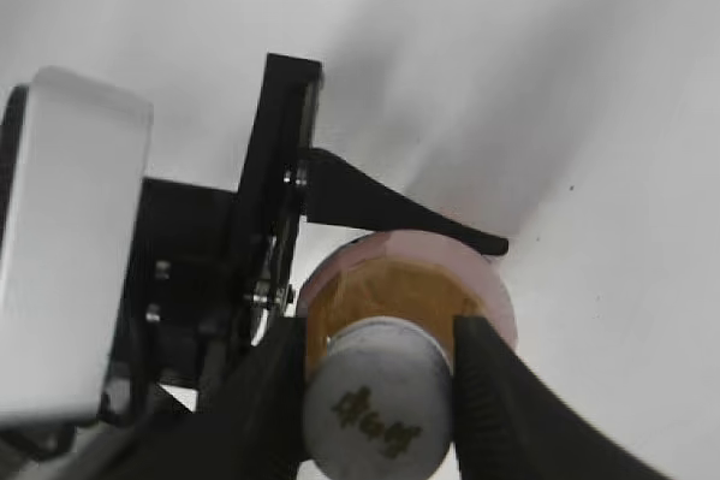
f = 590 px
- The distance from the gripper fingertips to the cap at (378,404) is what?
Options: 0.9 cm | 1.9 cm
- 1.9 cm
